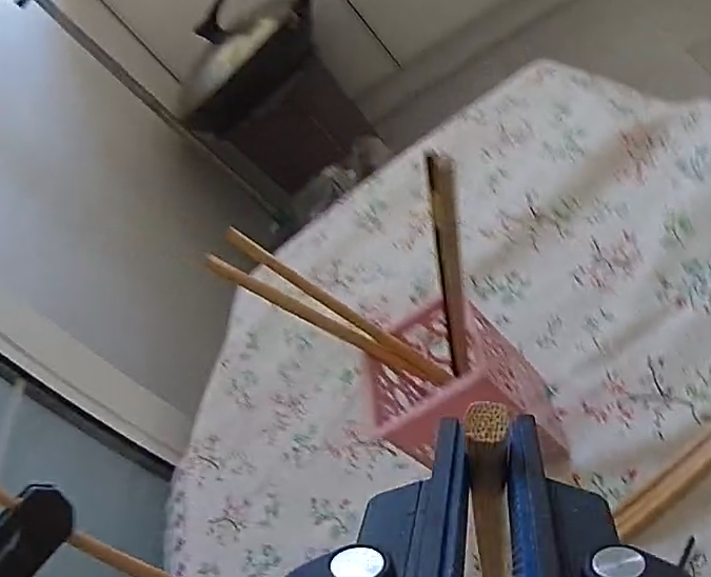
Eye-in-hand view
- the spot at (374, 43) camera depth: 1.31 m.
- the spot at (146, 28) distance from lens: 1.25 m.
- depth at the spot at (684, 471): 0.30 m.
- depth reading for the spot at (163, 18): 1.24 m.
- range delta the spot at (331, 30) minus the spot at (179, 297): 0.24 m.
- sensor-to-spot at (588, 434) distance: 0.36 m.
- true distance the spot at (146, 28) to the spot at (179, 297): 0.61 m.
